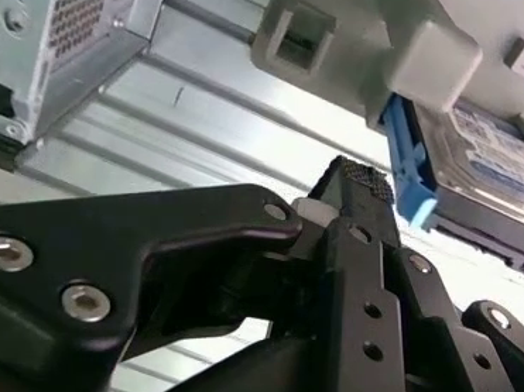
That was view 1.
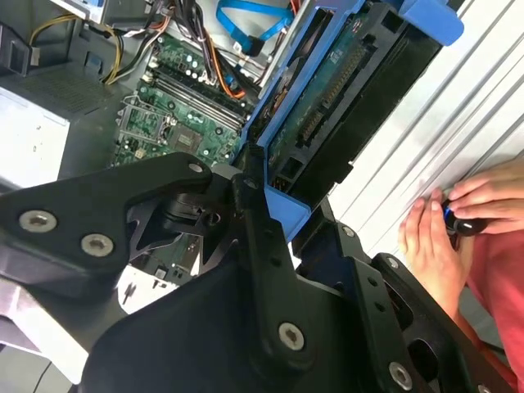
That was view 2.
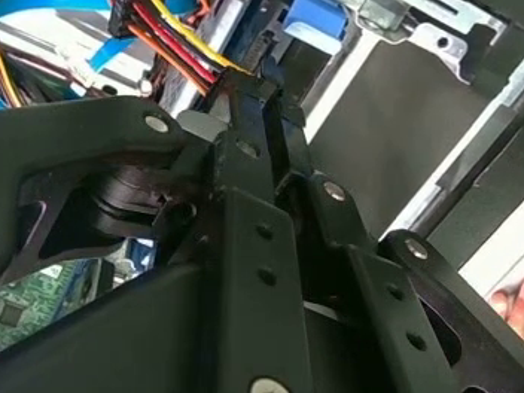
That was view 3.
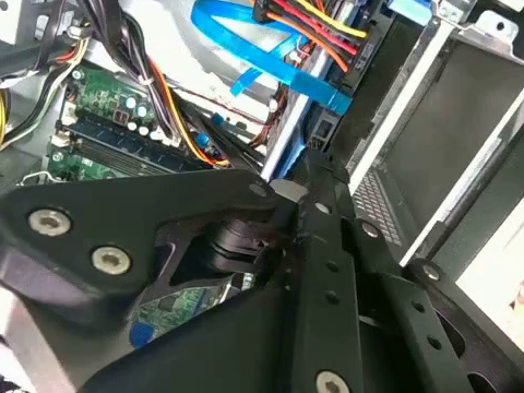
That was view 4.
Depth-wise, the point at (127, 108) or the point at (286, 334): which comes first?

The point at (286, 334).

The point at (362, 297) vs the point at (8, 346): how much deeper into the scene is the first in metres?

0.034 m.

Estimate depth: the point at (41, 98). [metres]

0.339 m.

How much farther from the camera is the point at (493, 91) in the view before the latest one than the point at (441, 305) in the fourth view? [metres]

0.060 m.

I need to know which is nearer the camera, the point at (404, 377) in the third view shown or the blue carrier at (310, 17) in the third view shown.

The point at (404, 377) in the third view shown.

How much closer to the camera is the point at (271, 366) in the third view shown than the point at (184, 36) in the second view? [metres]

0.342 m.

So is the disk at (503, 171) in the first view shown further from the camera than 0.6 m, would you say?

No.

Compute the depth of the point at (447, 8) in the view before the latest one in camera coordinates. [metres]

0.155 m.

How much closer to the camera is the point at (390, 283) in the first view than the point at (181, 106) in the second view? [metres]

0.336 m.

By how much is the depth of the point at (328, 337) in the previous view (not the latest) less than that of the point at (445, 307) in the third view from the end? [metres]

0.447 m.

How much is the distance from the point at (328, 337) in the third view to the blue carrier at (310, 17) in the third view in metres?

0.099 m.

